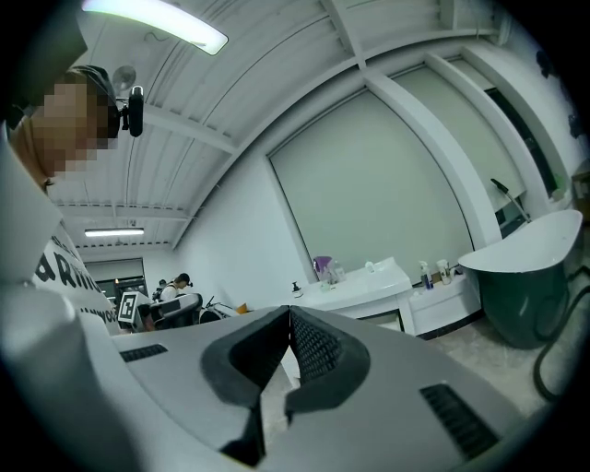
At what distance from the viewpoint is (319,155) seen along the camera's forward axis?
54.49 inches

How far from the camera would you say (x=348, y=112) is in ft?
3.82

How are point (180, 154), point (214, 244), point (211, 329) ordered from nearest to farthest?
1. point (211, 329)
2. point (180, 154)
3. point (214, 244)

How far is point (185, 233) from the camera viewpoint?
3026 millimetres

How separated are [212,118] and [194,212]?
1826 millimetres

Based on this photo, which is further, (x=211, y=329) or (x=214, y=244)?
(x=214, y=244)

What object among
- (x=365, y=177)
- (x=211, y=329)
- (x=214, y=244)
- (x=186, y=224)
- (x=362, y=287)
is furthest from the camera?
(x=186, y=224)

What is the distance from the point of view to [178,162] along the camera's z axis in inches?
58.49

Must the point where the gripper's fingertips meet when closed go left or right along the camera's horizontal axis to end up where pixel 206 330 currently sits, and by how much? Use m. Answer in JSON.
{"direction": "left", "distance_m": 0.045}

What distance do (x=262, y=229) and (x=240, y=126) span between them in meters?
1.37

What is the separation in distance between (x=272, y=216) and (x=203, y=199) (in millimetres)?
1636

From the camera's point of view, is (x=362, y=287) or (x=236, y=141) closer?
(x=362, y=287)

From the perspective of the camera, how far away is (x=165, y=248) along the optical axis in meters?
3.24

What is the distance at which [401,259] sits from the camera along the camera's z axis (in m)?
1.04

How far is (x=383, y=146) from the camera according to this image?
1044 millimetres

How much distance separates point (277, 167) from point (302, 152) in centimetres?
39.0

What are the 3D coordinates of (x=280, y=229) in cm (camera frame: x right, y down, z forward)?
(-13.3, -9.7, 145.8)

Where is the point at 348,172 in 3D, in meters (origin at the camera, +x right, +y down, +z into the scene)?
(0.538, -0.645, 1.244)

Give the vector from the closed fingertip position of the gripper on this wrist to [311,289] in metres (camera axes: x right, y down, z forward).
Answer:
(0.167, 0.411, 1.096)

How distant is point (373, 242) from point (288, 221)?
2.855 feet

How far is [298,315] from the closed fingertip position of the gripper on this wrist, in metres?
0.02

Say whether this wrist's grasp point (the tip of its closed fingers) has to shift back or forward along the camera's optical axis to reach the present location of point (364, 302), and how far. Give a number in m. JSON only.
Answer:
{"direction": "forward", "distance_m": 0.526}

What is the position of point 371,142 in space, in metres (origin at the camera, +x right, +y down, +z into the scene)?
(0.758, -0.937, 1.097)

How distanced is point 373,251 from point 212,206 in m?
2.50

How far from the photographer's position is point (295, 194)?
1563mm

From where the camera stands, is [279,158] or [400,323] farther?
[279,158]

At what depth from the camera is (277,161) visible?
1.68 metres
